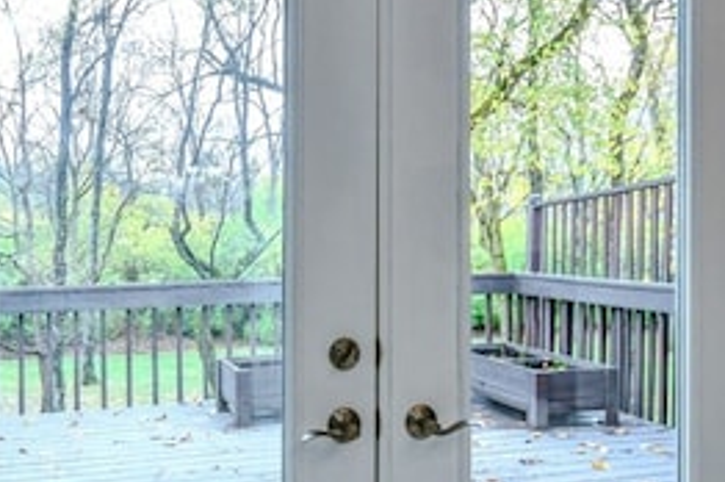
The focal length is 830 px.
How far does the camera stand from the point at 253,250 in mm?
1606

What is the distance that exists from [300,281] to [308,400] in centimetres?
24

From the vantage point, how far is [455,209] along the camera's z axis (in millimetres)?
1762

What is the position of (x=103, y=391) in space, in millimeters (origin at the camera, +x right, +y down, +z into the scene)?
(-491, 284, 1511)

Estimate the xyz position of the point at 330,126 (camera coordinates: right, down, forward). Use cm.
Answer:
(-7, -23, 164)

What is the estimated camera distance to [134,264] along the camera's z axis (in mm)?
1527

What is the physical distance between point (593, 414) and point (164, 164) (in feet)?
3.63

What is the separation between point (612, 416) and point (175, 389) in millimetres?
1008

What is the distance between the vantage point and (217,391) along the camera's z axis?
1597mm

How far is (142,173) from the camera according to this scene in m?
1.53

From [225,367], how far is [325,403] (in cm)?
21

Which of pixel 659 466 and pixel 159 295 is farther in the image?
pixel 659 466

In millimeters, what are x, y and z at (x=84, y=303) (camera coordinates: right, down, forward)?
(-523, 116, 1493)

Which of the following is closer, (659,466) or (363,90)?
(363,90)

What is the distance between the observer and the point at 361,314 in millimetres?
1681

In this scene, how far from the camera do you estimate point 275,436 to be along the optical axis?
1.64m

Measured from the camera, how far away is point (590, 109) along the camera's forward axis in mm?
1914

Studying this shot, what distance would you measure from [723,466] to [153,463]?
1.32 meters

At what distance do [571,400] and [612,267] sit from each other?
1.02 feet

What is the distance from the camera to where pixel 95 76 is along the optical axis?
1486 mm
